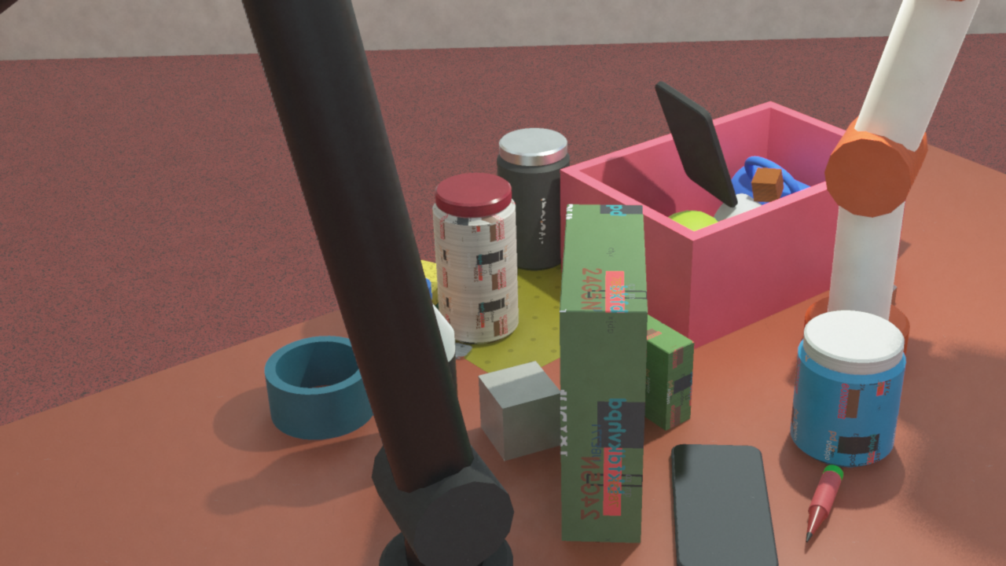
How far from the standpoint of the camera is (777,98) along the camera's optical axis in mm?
3513

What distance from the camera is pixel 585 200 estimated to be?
1.280 metres

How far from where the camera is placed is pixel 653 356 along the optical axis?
1.085 m

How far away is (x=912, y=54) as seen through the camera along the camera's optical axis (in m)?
1.032

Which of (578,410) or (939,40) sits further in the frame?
(939,40)

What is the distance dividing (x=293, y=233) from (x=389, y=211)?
217.9 centimetres

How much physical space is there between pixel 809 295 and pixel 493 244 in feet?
1.122

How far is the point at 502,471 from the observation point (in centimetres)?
106.4

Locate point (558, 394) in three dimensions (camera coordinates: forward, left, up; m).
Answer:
(1.066, -0.046, -0.093)

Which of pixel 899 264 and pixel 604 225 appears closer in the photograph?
pixel 604 225

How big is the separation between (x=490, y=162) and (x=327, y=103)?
2511mm

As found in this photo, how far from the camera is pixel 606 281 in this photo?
91.8 cm

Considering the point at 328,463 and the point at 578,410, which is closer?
the point at 578,410

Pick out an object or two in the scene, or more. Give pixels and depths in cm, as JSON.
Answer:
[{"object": "phone", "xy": [696, 143], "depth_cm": 126.6}, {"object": "cube", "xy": [767, 185], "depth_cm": 131.0}]

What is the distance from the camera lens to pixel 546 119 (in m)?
3.435

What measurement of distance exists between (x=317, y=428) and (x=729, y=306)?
41.1cm

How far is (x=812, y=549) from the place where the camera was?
968 mm

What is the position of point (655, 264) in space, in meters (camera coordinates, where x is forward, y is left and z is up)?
(1.215, -0.145, 0.018)
